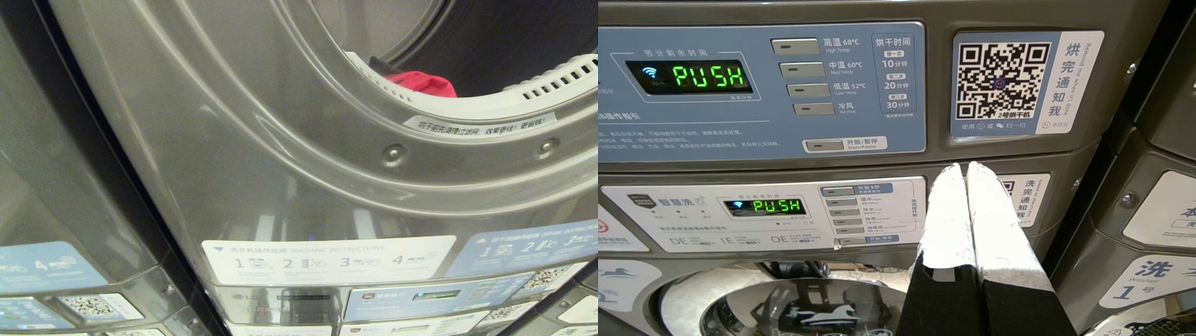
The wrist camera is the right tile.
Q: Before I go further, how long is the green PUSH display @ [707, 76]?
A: The maximum extent of the green PUSH display @ [707, 76] is roughly 6.8 cm.
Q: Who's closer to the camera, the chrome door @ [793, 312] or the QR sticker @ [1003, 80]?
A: Comparing how far the chrome door @ [793, 312] and the QR sticker @ [1003, 80] are from the camera, the nearer is the QR sticker.
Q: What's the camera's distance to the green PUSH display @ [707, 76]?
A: The photo places the green PUSH display @ [707, 76] at a depth of 21.6 cm.
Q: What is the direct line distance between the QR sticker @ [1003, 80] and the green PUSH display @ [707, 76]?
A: The Euclidean distance from the QR sticker @ [1003, 80] to the green PUSH display @ [707, 76] measures 19.3 cm.
